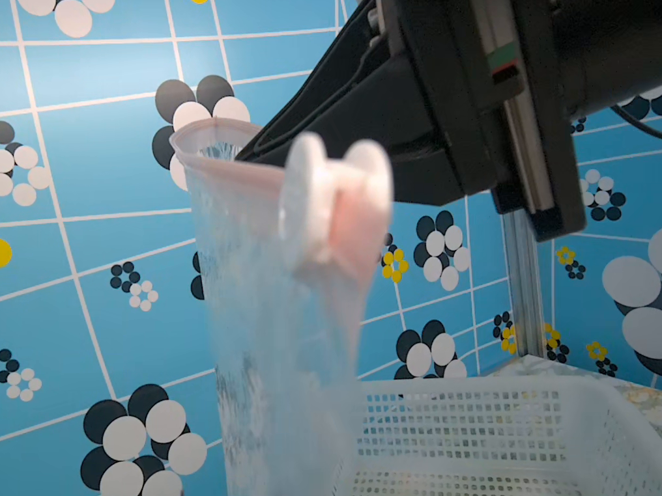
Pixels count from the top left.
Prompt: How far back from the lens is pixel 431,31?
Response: 108 mm

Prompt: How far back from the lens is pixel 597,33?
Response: 115 mm

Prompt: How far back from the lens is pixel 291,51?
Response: 666 mm

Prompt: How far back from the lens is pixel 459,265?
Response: 870 mm

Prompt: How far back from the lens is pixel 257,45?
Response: 633 mm

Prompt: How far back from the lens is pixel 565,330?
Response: 913 mm

